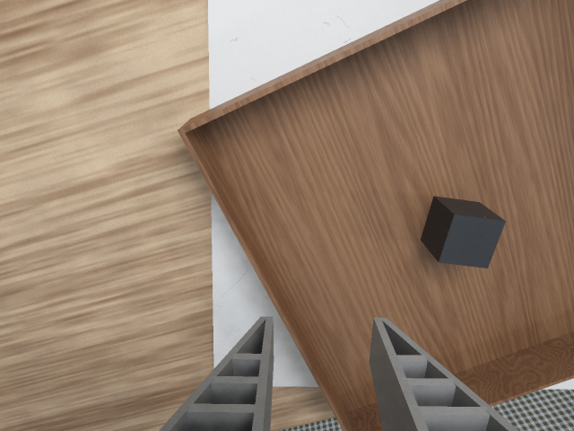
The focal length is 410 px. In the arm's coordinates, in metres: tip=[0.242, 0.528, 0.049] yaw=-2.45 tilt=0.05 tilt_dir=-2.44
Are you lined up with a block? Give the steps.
Block: pixel (461, 232)
Where the gripper would land: (296, 197)
Offset right in the image ≈ 0.092 m
Offset up in the image ≈ -0.011 m
Image right, in the arm's axes = (cos(yaw), sin(yaw)) = (cos(-2.45), sin(-2.45)) = (-0.770, -0.638)
Image up, in the arm's axes = (-sin(yaw), cos(yaw)) = (0.638, -0.770)
Move = offset right * image right + offset up * image up = 0.092 * (-0.770, -0.638) + (-0.011) * (0.638, -0.770) = (-0.078, -0.050) m
Goal = tip + move = (0.242, 0.528) + (-0.078, -0.050) = (0.164, 0.478) m
Length of the move = sqrt((-0.078)^2 + (-0.050)^2) = 0.093 m
Lined up (within 0.02 m)? 0.093 >= 0.02, so no
